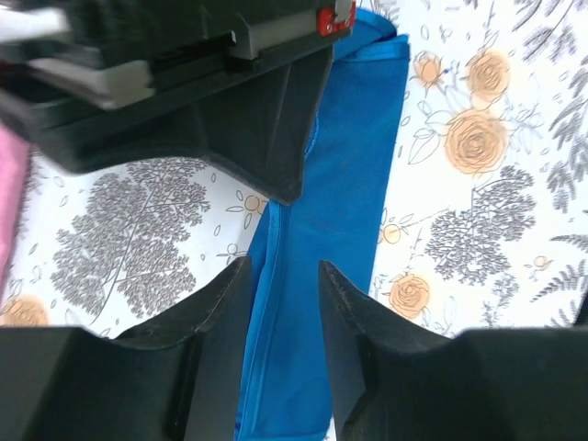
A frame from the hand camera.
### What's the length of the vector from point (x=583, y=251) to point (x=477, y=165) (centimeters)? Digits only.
9.4

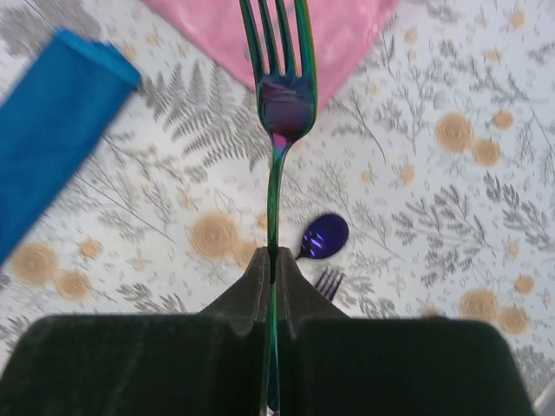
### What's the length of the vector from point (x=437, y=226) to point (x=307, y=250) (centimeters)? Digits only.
13.8

